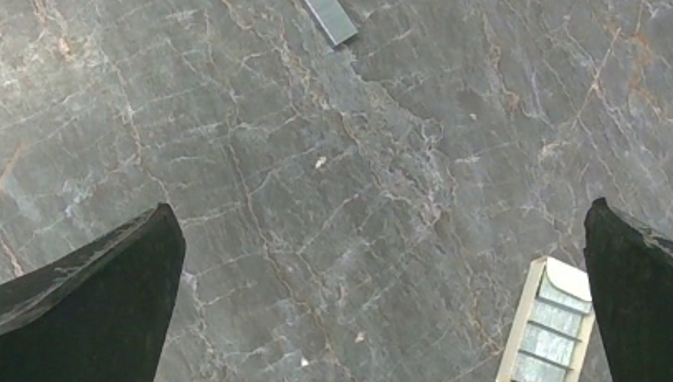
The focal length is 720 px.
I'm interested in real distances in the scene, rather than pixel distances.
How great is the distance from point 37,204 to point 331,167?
0.112 meters

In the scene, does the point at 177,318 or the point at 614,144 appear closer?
the point at 177,318

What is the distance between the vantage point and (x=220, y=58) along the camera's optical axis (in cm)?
29.2

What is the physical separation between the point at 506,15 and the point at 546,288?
0.127 meters

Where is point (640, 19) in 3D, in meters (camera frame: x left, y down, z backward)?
(-0.156, -0.088, -0.349)

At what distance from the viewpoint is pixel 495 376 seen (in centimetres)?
30.7

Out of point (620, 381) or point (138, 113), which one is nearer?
point (620, 381)

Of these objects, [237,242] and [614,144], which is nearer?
[237,242]

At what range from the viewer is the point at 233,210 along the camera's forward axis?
0.287m

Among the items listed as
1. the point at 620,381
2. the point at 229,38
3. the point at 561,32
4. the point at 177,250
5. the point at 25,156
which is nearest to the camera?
the point at 620,381

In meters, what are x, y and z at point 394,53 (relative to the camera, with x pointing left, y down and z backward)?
(-0.026, -0.061, -0.312)

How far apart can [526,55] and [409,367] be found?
0.499 feet

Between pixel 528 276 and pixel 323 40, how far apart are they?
0.137 meters

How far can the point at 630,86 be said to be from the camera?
342 millimetres

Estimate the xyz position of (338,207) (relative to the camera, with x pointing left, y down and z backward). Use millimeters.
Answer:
(-1, 6, -297)

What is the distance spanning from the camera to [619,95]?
0.340m

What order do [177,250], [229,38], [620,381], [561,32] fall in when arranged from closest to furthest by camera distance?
1. [620,381]
2. [177,250]
3. [229,38]
4. [561,32]

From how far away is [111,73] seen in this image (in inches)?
11.03

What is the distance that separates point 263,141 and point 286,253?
0.046 meters

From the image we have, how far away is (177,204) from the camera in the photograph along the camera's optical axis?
281mm

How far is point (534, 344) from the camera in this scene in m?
0.304

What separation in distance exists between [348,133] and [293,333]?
0.084 metres

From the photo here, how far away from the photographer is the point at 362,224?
299 mm
